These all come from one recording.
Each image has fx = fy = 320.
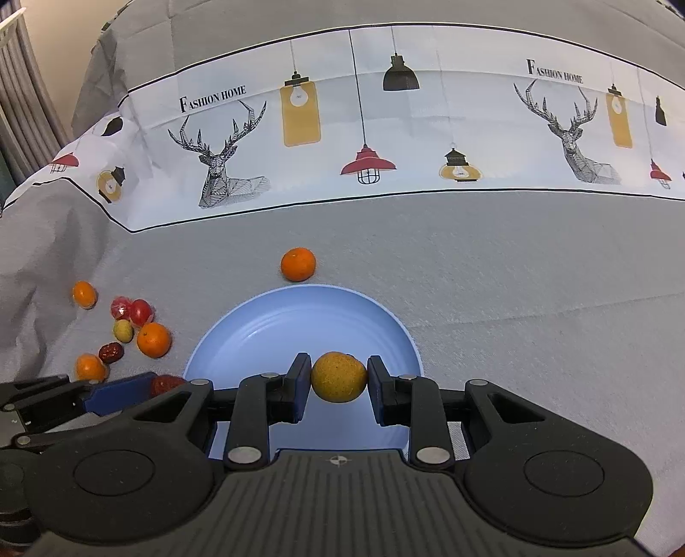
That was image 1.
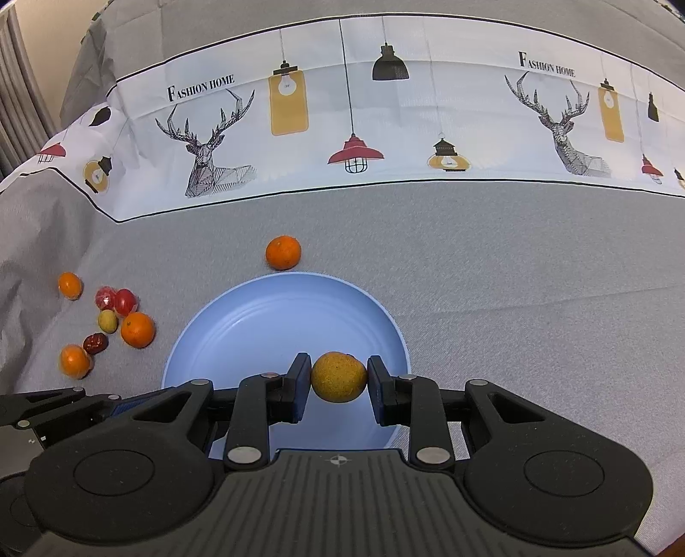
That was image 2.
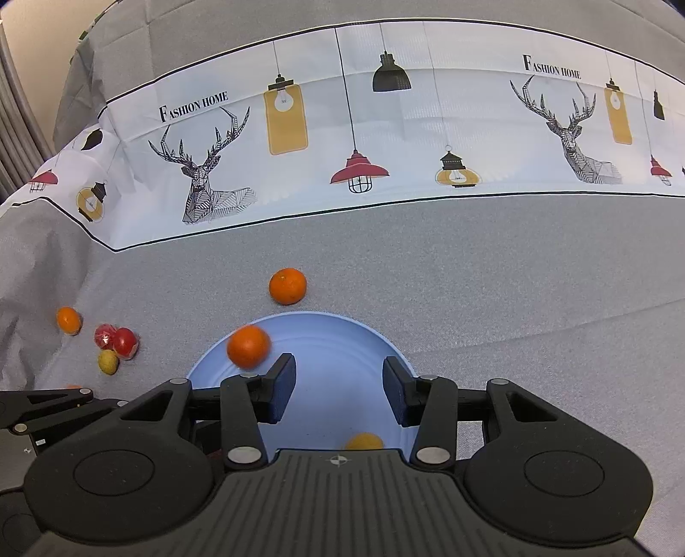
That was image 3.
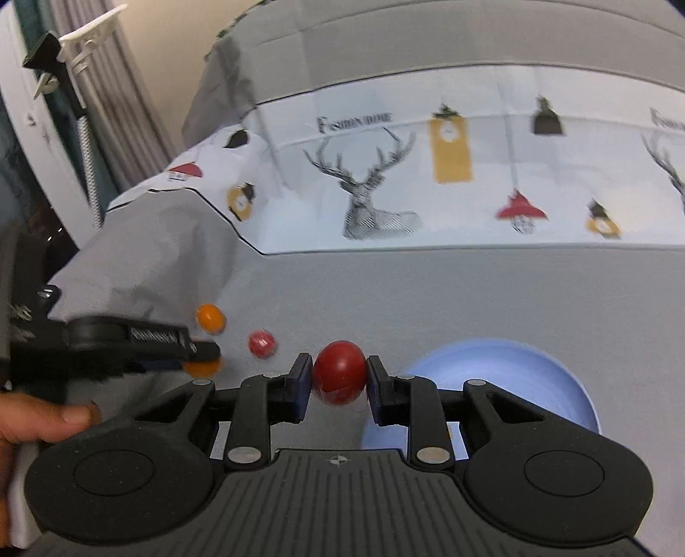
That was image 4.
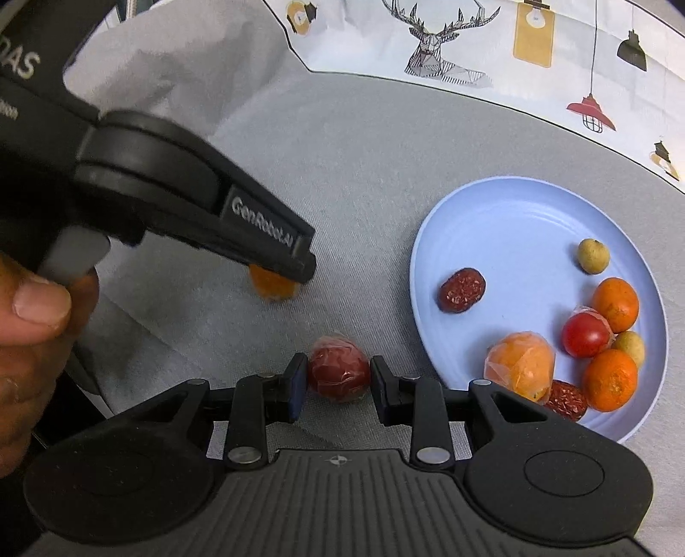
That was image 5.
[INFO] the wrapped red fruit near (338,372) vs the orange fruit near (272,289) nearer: wrapped red fruit
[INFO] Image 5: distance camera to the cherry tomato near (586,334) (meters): 0.146
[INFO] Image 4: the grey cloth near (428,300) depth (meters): 0.362
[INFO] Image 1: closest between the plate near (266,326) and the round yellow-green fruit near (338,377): round yellow-green fruit
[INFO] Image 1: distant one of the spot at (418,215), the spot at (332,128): spot at (332,128)
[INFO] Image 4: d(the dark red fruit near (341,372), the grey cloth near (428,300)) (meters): 0.254
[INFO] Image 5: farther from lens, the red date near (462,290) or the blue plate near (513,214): blue plate
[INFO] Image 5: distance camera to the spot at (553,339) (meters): 0.170
